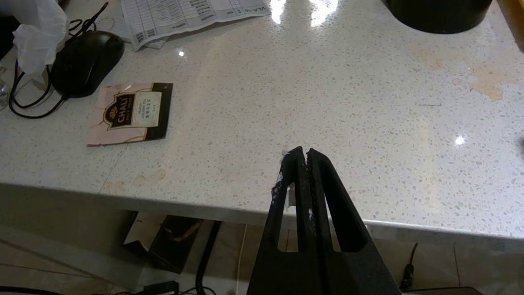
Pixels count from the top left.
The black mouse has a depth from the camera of 41.1cm.
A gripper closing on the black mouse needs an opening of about 7.2cm.
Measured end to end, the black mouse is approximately 11.1cm.
